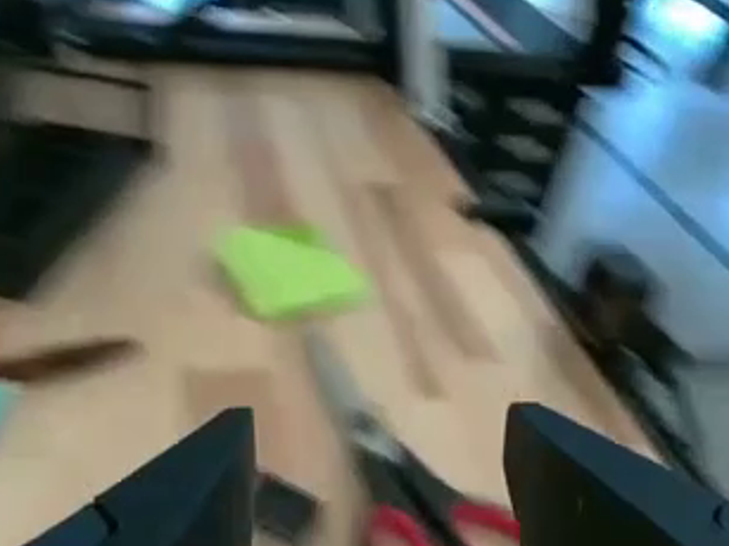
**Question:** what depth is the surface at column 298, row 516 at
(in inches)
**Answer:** 12.3

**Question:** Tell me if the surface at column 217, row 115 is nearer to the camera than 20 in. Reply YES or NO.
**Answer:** NO

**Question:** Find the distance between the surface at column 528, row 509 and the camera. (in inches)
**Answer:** 3.8

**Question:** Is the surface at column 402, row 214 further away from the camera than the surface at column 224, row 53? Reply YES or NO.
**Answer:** NO

